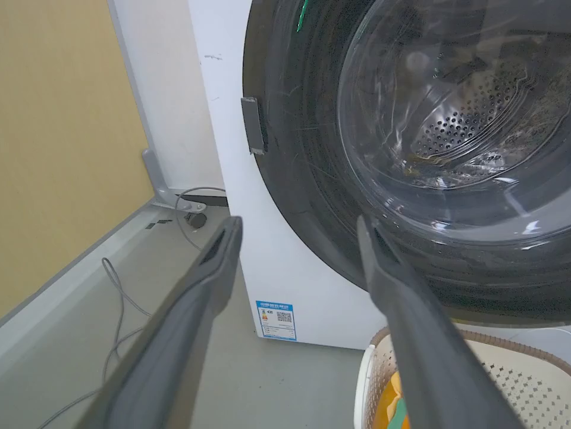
front-most of point (223, 391), point (470, 82): point (470, 82)
deeper object, point (183, 123) vs point (323, 154): point (183, 123)
point (554, 366) distance to camera: 37.3cm
range to point (552, 383): 37.9cm
point (207, 198) range from camera: 112.3cm
3D dist point (470, 82) to point (207, 198): 95.3cm
